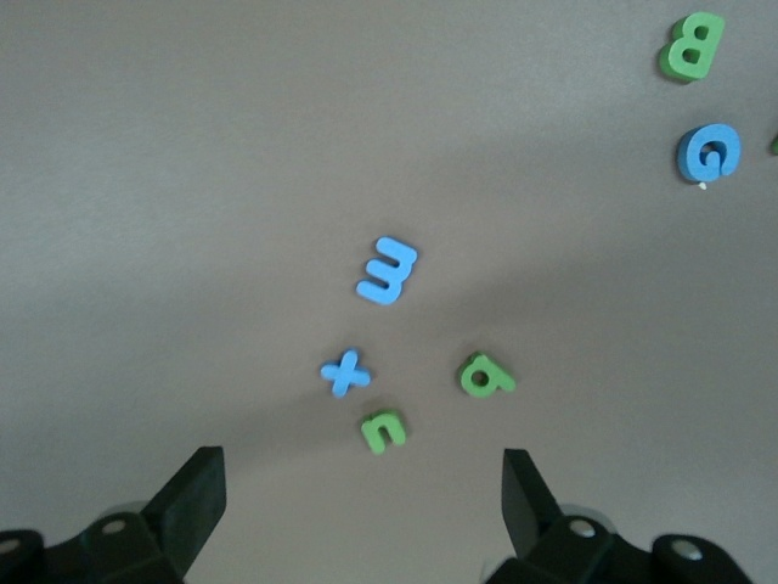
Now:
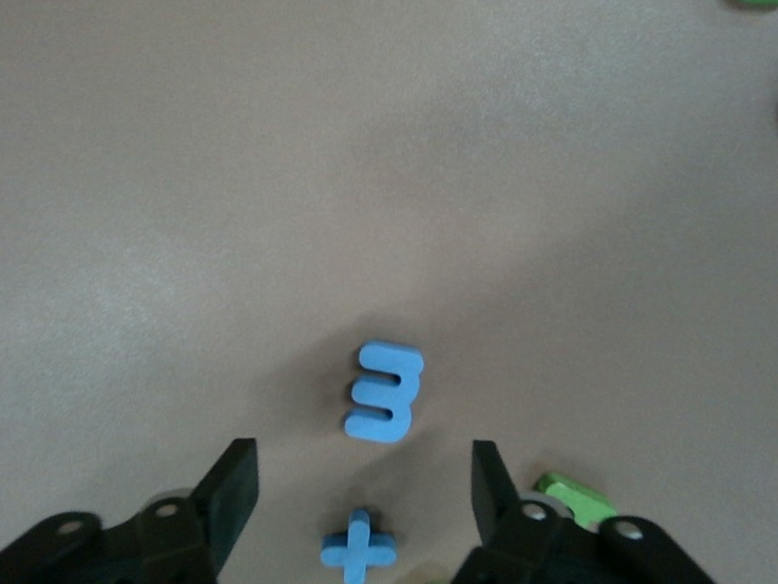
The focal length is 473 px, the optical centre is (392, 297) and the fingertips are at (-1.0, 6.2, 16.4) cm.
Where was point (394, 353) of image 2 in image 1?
[399, 246]
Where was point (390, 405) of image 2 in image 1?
[389, 279]
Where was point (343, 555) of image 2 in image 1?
[336, 372]
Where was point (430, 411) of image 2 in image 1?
[413, 291]
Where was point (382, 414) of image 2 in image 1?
[382, 284]
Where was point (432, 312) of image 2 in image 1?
[432, 226]
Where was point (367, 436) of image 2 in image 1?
[369, 296]
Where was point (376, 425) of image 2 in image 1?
[377, 290]
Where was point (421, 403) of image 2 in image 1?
[410, 282]
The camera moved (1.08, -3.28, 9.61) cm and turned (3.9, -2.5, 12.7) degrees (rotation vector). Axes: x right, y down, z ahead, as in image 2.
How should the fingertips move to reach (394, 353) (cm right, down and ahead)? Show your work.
Match in image 1: (399, 246)
Lens distortion: small
Corrected for the turn = (399, 246) rotated by (-3.9, 2.5, -12.7) degrees = (412, 276)
Parallax in y = 276 − 353 = -77 px
Pixels from centre = 276 − 297 = -21 px
Depth = (focal length × move down − pixels from centre × move ahead) ÷ parallax = (473 × (-3.28) − (-21) × 9.61) ÷ (-77) = (-1551.44 − (-201.81)) ÷ (-77) = -1349.63 ÷ (-77) = 17.5 cm
Right of the camera = (x − centre x) × depth ÷ focal length = (394 − 392) × 17.5 ÷ 473 = 0.1 cm
Down from the camera = (y − centre y) × depth ÷ focal length = (353 − 297) × 17.5 ÷ 473 = 2.1 cm
Offset = (right, down, depth) − fingertips = (0.1, 2.1, 17.5) − (-1.0, 6.2, 16.4) = (1.1, -4.1, 1.1) cm
Between the fingers? no
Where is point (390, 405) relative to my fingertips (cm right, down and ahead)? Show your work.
Match in image 1: (389, 279)
Lens distortion: small
Corrected for the turn = (389, 279) rotated by (-3.9, 2.5, -12.7) degrees = (409, 310)
Parallax in y = 310 − 405 = -95 px
Pixels from centre = 310 − 297 = 13 px
Depth = (focal length × move down − pixels from centre × move ahead) ÷ parallax = (473 × (-3.28) − 13 × 9.61) ÷ (-95) = (-1551.44 − 124.93) ÷ (-95) = -1676.37 ÷ (-95) = 17.6 cm
Right of the camera = (x − centre x) × depth ÷ focal length = (390 − 392) × 17.6 ÷ 473 = -0.1 cm
Down from the camera = (y − centre y) × depth ÷ focal length = (405 − 297) × 17.6 ÷ 473 = 4.0 cm
Offset = (right, down, depth) − fingertips = (-0.1, 4.0, 17.6) − (-1.0, 6.2, 16.4) = (0.9, -2.2, 1.2) cm
Between the fingers? no
